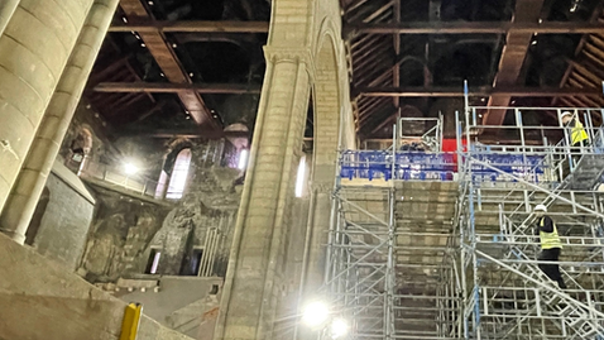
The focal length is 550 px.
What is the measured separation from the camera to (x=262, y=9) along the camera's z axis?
17.2 metres

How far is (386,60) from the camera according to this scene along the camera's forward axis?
18189 mm

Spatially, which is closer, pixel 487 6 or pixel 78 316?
pixel 78 316

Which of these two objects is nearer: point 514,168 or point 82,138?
point 514,168

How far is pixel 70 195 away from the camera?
18.3 metres

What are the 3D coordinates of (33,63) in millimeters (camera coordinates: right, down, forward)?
(-1616, -654, 3667)

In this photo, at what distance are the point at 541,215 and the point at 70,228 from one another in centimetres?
1463

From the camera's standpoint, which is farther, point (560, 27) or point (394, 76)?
point (394, 76)

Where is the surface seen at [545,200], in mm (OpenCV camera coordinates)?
(4436, 546, 9471)

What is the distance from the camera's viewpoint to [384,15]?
55.4ft

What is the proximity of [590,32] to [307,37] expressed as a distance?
7.42 meters

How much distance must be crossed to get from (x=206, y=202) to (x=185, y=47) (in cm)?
600

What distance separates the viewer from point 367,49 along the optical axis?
17133mm

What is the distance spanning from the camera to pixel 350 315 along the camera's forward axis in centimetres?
1060

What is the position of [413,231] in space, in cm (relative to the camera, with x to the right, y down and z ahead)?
(237, 128, 1122)

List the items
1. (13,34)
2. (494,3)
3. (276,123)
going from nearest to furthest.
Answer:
(13,34)
(276,123)
(494,3)

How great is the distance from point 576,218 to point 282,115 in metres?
6.30

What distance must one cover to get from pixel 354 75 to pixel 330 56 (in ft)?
12.8

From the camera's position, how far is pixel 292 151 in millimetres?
9824

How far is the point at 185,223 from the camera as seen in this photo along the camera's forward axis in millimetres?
21575

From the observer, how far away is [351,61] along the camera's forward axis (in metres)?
17.1

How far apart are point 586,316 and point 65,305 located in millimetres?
7702

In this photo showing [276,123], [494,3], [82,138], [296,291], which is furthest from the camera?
[82,138]
